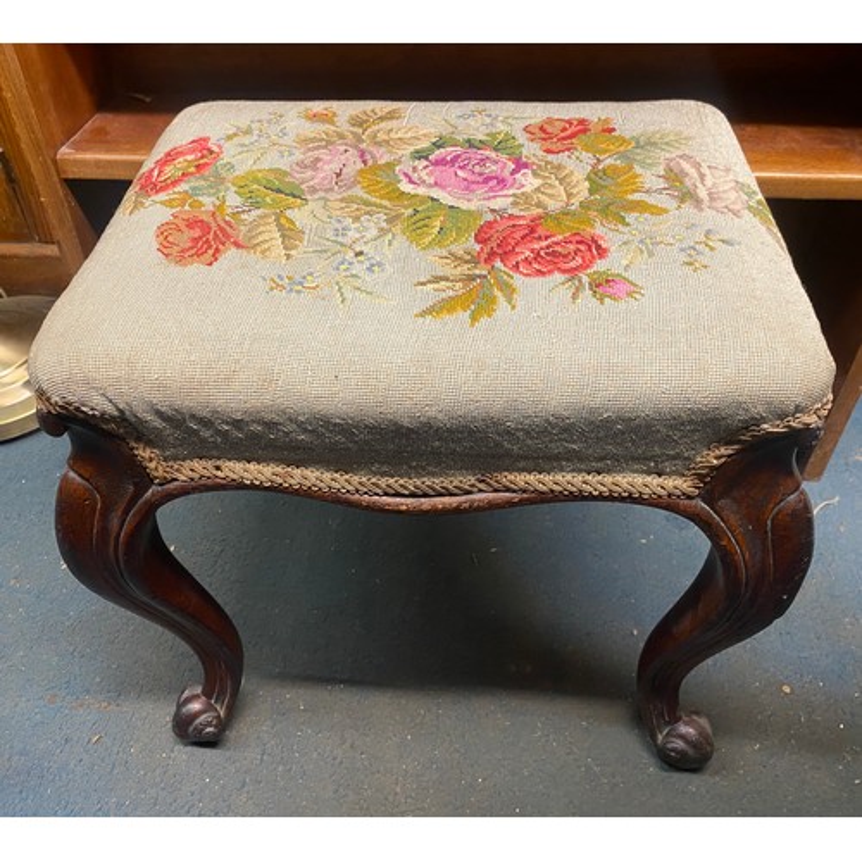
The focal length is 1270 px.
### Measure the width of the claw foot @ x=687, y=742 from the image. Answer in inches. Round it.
2

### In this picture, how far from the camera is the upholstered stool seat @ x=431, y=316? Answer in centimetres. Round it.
81

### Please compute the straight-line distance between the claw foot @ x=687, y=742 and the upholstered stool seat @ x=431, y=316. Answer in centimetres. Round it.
44

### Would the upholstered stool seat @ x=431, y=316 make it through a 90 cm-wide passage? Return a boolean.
true

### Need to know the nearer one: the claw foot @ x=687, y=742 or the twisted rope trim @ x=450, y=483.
twisted rope trim

